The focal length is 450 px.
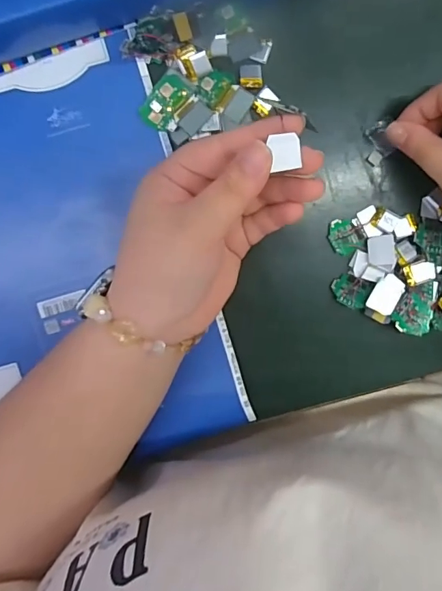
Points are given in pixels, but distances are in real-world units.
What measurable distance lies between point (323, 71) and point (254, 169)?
137 mm

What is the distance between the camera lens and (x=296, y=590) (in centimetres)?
20.9

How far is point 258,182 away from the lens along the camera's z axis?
0.21 m

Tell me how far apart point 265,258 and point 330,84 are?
13.0 cm

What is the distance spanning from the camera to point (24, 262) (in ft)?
1.05

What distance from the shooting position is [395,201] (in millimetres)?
302

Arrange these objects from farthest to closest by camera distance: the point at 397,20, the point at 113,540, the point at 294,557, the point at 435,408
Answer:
the point at 435,408 > the point at 397,20 > the point at 113,540 > the point at 294,557

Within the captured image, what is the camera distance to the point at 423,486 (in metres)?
0.23

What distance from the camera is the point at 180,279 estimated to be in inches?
9.09

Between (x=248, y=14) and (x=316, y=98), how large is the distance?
0.07 m

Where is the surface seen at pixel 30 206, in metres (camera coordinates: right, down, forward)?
(-0.123, -0.063, 0.310)

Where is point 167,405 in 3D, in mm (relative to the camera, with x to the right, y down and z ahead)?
(-32, 68, 326)

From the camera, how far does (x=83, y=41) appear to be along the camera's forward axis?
28.3 cm

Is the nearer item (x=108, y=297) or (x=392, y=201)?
(x=108, y=297)

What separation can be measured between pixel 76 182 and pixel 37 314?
92 mm

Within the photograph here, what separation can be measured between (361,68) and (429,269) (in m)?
0.15

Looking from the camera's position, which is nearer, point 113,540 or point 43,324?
point 113,540

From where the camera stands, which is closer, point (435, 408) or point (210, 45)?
point (210, 45)

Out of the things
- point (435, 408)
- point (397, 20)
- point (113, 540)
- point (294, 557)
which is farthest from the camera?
point (435, 408)

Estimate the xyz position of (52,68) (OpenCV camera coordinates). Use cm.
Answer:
(-10.7, -15.0, 28.9)

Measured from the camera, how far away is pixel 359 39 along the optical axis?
27.9 cm

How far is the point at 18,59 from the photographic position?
287 mm
